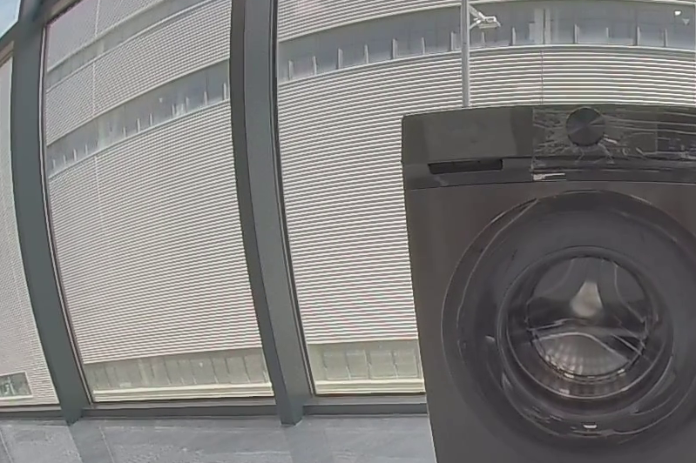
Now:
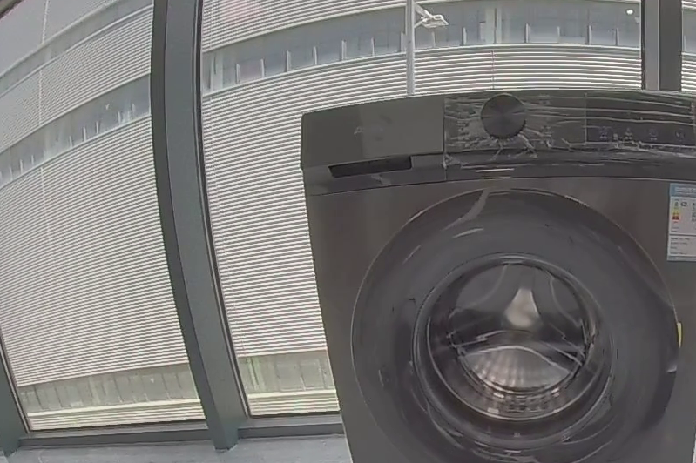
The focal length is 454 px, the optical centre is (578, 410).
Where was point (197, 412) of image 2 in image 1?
[261, 391]
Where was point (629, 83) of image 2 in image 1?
[683, 87]
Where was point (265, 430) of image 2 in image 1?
[329, 408]
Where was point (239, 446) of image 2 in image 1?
[305, 422]
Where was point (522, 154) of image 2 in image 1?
[600, 160]
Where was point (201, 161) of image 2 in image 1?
[276, 153]
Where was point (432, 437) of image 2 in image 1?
[507, 409]
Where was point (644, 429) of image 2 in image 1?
out of view
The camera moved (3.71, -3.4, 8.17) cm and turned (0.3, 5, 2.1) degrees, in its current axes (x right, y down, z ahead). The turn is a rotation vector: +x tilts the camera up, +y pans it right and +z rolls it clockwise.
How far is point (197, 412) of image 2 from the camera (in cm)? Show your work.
Same point in image 1: (261, 391)
Lens distortion: too large to triangulate
Depth by eye ≈ 142.4 cm
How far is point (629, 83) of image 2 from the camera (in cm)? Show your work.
Same point in image 1: (683, 87)
Lens distortion: too large to triangulate
Depth by eye ≈ 114.2 cm
